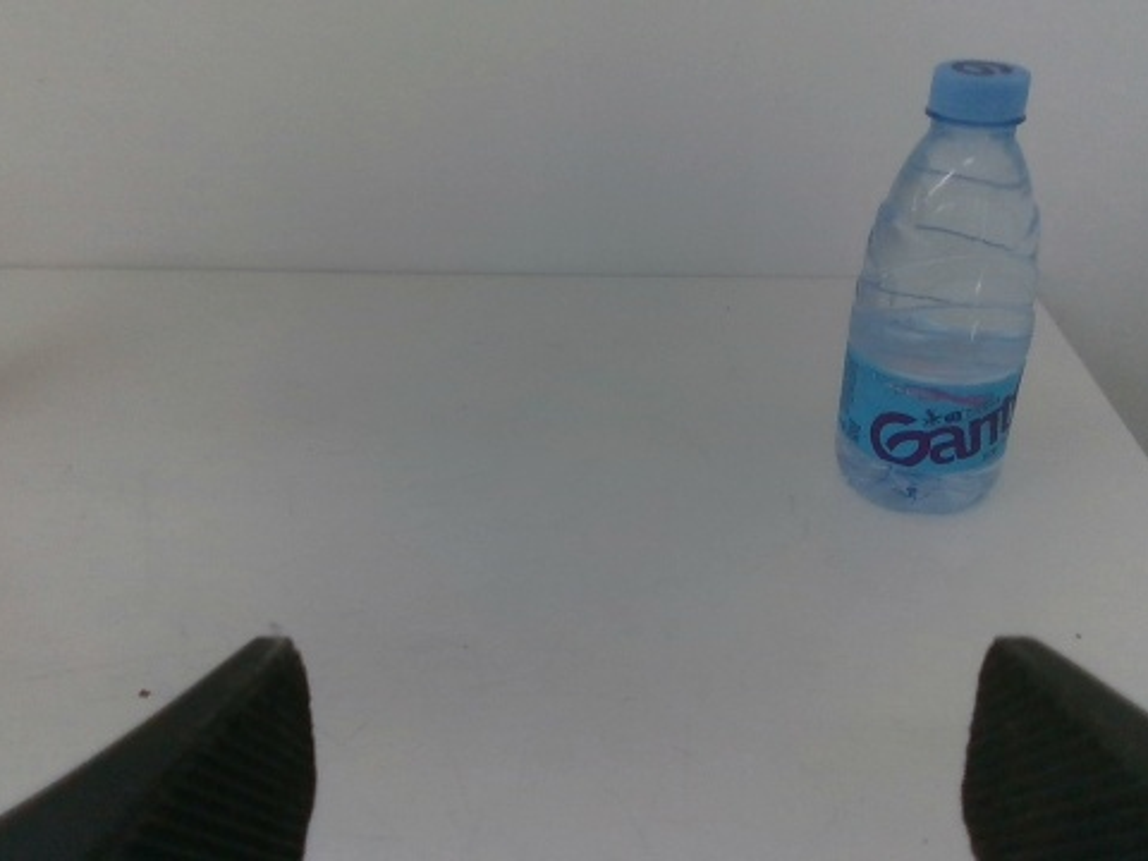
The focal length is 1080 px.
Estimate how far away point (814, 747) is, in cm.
32.8
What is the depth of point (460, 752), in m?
0.326
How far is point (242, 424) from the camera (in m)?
0.492
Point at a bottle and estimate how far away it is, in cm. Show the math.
Location: (943, 314)
Edge pixels: (910, 511), (985, 62)
Size in pixels = sqrt((985 - 910)^2 + (511 - 62)^2) = 455 px
Actual size: about 16.6 cm
Distance from the camera = focal length * actual size / size in pixels = 1080 * 16.6 / 455 = 39.4 cm
